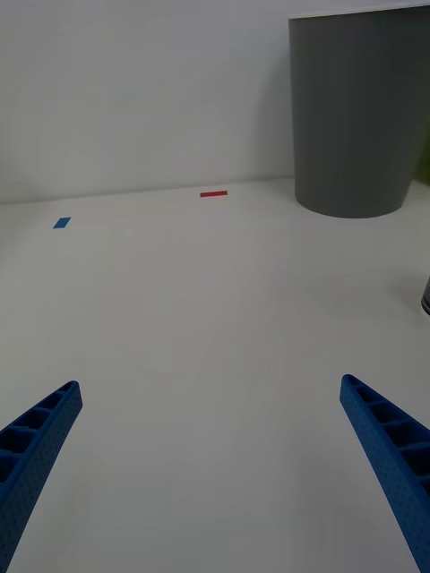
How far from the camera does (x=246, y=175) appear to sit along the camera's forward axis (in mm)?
620

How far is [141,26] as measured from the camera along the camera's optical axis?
0.48m

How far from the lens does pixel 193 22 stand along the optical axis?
0.48 m

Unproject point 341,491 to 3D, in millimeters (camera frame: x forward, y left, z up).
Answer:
(205, -75, -120)

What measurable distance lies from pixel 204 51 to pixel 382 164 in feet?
0.98

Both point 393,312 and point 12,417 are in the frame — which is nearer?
point 12,417

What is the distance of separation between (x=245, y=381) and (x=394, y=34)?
0.36 metres

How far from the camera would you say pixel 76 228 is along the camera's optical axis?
53.0cm

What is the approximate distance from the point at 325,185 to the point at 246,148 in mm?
180

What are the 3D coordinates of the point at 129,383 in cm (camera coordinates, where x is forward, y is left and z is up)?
(28.4, 6.8, -7.7)

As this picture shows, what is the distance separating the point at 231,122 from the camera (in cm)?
56.4

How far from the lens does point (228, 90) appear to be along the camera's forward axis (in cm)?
53.5

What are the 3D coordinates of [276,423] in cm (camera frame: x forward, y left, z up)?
(24.4, -4.4, -9.4)

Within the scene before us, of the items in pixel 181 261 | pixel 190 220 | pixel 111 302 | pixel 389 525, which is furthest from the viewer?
pixel 190 220

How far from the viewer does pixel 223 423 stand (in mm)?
248

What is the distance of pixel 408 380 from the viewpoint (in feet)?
0.86

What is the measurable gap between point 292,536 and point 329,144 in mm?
412

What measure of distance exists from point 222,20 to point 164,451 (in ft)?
1.78

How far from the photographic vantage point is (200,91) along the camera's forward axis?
0.54m

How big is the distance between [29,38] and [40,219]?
9.98 inches

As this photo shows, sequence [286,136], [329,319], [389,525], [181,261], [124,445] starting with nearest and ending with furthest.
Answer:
[389,525] → [124,445] → [329,319] → [181,261] → [286,136]

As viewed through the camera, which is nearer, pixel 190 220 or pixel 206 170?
pixel 190 220

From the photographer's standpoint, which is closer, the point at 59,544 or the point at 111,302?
the point at 59,544
